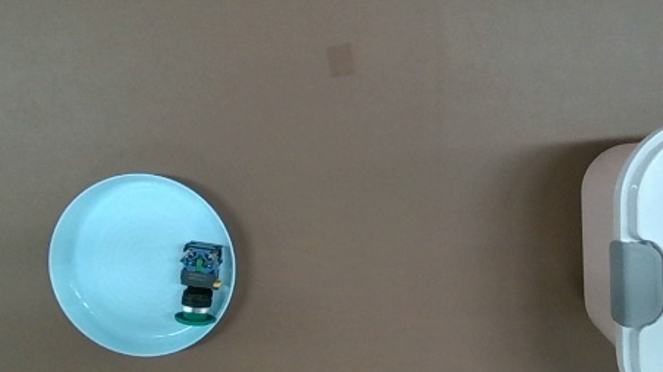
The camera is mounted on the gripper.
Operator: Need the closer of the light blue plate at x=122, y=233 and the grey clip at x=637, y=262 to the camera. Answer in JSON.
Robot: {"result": "grey clip"}
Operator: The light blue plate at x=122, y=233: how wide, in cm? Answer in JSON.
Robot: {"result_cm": 18.5}
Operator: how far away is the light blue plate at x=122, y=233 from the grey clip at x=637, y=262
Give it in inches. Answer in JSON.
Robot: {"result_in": 18.3}
